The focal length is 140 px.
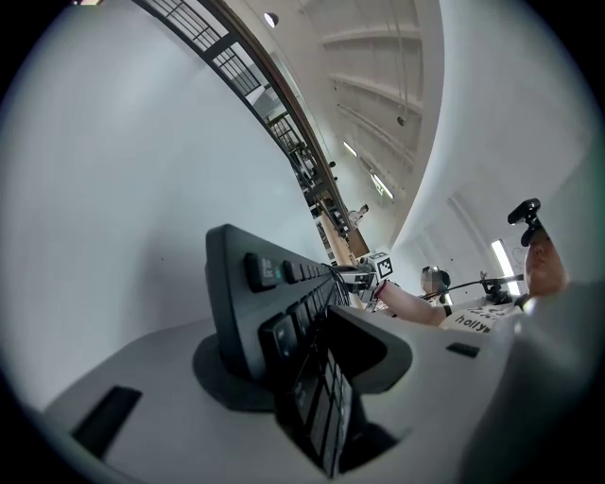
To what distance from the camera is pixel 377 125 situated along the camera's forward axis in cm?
328.5

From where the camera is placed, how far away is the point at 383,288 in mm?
384

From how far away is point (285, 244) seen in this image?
0.927 feet

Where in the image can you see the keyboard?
[269, 285]

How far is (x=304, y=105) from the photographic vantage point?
170.35 inches
